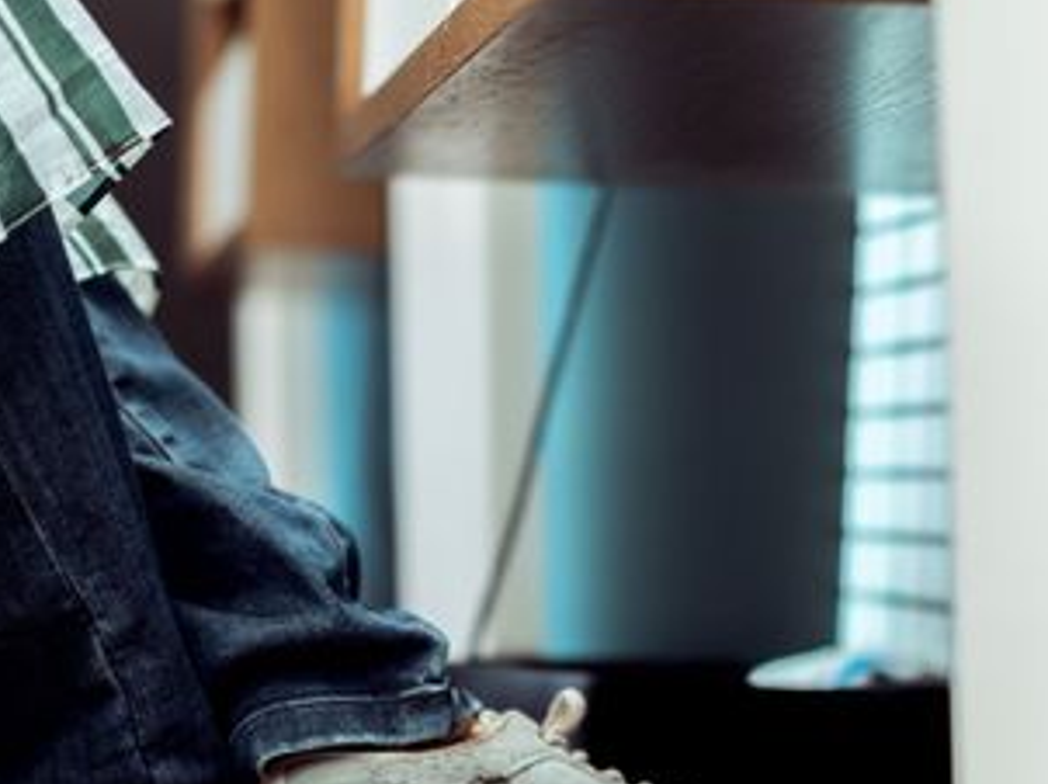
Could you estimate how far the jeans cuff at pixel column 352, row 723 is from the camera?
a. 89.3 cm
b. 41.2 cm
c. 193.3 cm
c
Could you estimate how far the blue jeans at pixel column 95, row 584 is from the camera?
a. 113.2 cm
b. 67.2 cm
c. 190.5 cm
c
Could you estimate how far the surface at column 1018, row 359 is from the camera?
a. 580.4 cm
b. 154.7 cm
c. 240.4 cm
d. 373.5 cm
b
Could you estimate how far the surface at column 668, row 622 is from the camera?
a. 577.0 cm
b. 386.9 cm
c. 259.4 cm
c
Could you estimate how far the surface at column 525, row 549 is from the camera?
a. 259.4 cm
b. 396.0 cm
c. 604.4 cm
a
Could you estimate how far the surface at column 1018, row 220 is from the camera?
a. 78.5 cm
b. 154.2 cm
b
